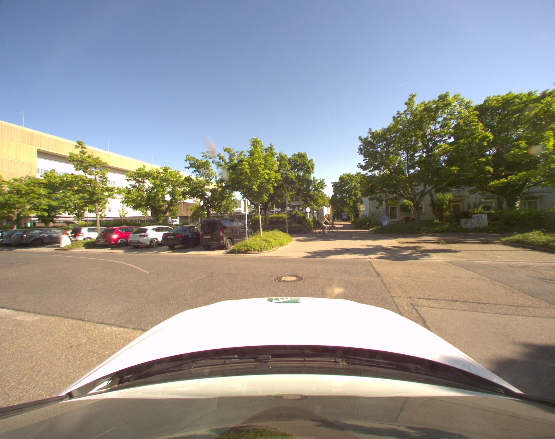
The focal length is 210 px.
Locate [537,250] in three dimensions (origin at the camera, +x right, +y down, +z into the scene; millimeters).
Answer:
(10659, 1330, 8629)

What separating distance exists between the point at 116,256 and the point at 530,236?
66.9ft

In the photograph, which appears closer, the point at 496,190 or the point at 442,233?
the point at 442,233

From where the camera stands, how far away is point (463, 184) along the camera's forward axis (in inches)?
785

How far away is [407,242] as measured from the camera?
12.1 metres

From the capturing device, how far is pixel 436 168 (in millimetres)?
18818

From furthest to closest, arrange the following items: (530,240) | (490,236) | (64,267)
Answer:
1. (490,236)
2. (530,240)
3. (64,267)

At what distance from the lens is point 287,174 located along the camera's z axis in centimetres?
1905

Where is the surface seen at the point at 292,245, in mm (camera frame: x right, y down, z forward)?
(688, 1600, 12438)

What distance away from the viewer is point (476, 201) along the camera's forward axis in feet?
78.9

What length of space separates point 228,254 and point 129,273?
14.4ft

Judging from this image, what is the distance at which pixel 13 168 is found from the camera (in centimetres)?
5749

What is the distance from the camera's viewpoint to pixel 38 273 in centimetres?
723

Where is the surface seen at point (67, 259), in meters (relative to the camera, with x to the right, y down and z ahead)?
(-10.71, 2.02, 10.39)

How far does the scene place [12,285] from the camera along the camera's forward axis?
5685mm

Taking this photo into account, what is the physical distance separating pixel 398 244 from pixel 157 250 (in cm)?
1406

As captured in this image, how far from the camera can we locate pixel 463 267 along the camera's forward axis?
629 cm

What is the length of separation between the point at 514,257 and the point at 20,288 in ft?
50.3

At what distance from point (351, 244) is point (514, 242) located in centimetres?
771

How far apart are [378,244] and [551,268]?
603 centimetres

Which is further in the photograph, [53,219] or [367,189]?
[53,219]

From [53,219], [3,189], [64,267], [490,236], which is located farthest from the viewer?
[53,219]
